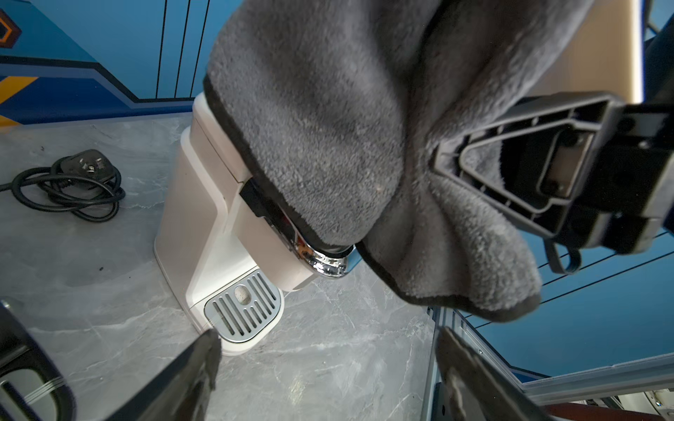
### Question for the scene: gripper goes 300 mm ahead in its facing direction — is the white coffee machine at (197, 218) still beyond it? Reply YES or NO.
NO.

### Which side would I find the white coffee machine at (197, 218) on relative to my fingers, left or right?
left

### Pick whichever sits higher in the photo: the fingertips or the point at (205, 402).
The fingertips.

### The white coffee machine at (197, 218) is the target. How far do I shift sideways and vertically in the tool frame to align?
Left 129 mm, down 25 mm.

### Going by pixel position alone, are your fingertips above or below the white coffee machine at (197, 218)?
Below.

